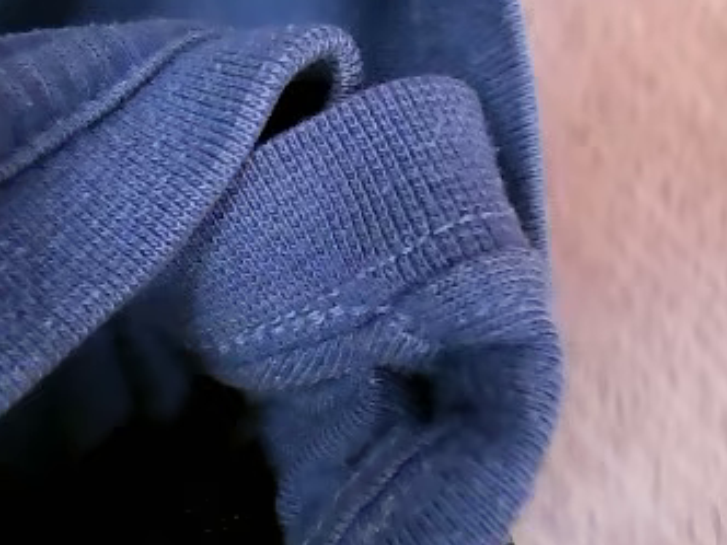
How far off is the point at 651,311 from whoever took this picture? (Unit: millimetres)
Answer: ~108 mm
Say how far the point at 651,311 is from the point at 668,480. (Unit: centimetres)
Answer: ~2.3 cm
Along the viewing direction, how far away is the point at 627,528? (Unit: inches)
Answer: ~4.2 in
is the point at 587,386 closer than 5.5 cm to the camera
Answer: nope
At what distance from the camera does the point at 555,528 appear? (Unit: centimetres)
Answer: ~10.6 cm
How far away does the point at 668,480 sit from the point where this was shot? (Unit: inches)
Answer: ~4.2 in
